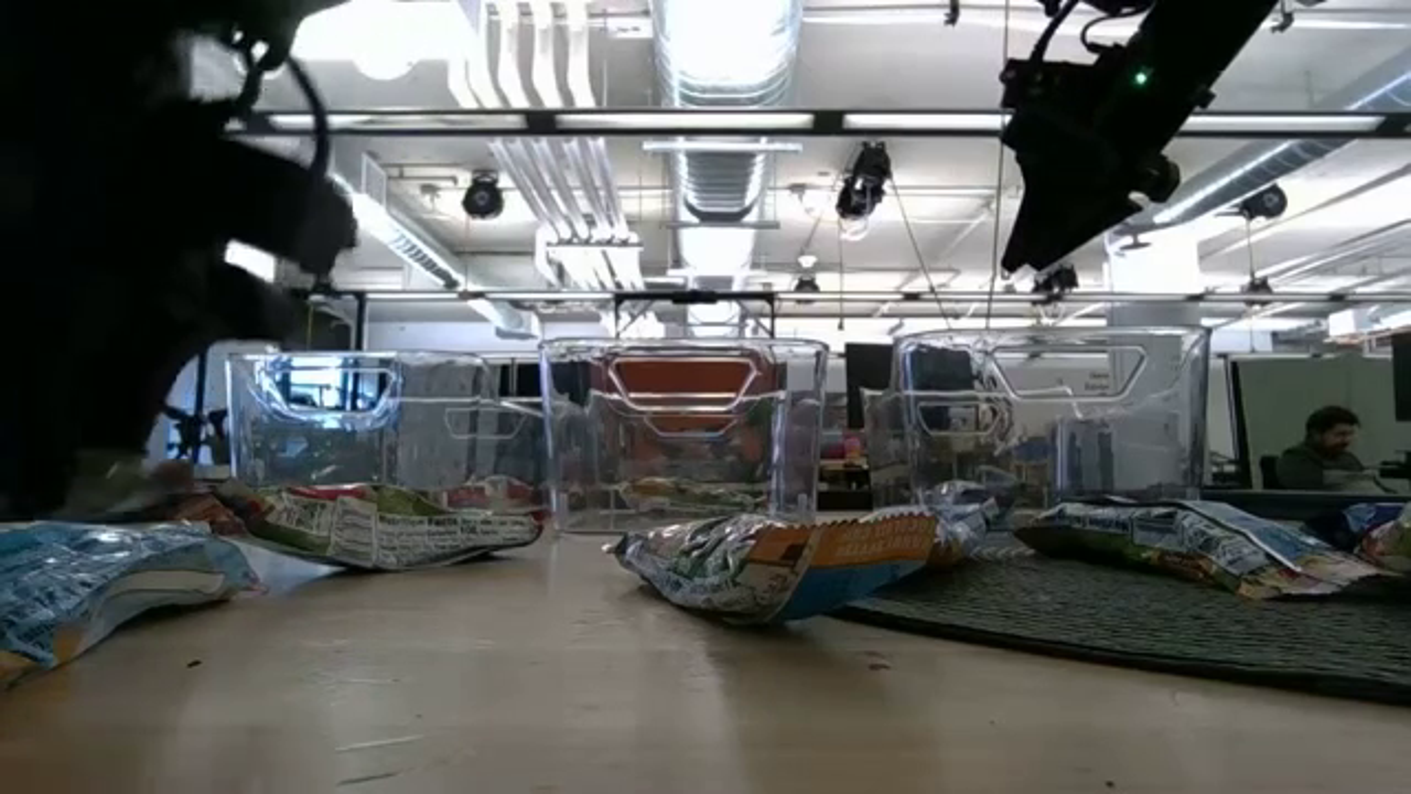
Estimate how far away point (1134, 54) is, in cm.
43.0
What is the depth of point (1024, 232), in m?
0.481
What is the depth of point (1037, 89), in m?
0.455
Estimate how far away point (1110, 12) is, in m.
0.441
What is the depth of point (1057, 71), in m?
0.453
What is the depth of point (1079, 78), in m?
0.454
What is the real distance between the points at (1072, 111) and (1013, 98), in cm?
4.3
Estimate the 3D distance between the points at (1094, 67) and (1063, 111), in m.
0.029
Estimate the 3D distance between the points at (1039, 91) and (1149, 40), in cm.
6.2
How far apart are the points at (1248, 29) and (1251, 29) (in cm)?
0.3
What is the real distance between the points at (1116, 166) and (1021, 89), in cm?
8.8
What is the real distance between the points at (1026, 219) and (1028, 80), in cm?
8.6
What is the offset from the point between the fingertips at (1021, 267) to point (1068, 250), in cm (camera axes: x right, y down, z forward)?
3.3, -1.2, -0.2
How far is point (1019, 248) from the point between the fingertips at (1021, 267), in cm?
3.6
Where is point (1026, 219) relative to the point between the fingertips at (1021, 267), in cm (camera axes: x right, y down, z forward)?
-1.6, -2.5, -4.3
